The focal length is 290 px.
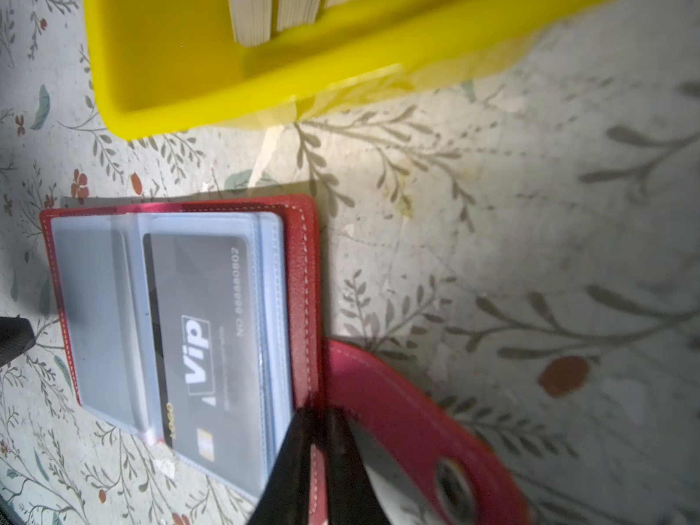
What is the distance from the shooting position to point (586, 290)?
68mm

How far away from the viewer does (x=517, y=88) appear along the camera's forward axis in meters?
0.07

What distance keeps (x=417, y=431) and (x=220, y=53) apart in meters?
0.11

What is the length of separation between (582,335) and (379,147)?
0.06m

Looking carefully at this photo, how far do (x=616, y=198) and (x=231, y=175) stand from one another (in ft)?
0.33

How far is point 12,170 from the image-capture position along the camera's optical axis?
16.2 centimetres

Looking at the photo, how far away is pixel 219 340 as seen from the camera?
0.309 ft

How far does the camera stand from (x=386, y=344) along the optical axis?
0.283ft

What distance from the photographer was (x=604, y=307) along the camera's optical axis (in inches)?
2.64

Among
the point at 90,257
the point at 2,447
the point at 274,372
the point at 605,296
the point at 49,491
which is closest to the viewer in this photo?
the point at 605,296

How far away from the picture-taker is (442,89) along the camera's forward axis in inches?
2.83

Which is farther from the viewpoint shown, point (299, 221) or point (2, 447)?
point (2, 447)

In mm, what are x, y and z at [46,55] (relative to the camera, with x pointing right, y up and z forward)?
(-153, 97, 132)

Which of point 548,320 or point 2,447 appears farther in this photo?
point 2,447

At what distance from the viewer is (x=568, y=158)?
6.6 centimetres

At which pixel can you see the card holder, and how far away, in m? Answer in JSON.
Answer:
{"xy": [305, 290], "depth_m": 0.084}

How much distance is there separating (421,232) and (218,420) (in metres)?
0.09

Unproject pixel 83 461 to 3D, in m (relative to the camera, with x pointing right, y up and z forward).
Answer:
(-0.169, -0.118, 0.172)
